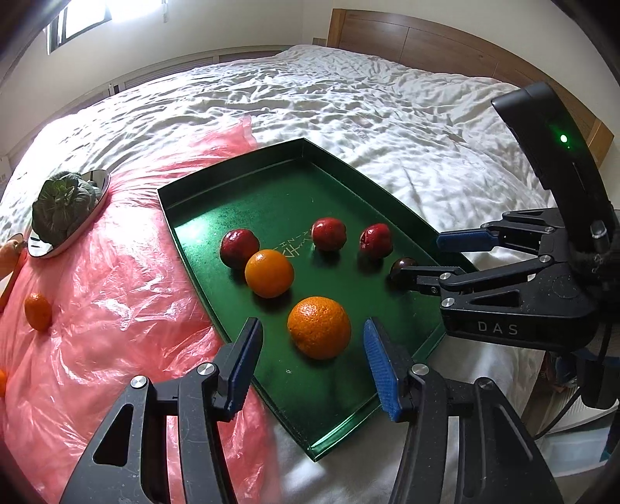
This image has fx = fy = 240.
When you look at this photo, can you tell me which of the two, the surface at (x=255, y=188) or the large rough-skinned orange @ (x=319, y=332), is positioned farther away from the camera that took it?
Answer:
the surface at (x=255, y=188)
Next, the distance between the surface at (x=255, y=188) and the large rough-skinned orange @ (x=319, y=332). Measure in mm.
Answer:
about 209 mm
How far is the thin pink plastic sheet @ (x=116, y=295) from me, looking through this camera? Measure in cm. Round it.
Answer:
about 16 cm
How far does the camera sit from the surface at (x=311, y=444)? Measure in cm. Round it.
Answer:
about 13 cm
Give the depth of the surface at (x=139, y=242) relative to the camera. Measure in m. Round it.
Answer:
about 0.20 m
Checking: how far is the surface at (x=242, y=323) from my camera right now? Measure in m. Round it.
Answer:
about 0.18 m
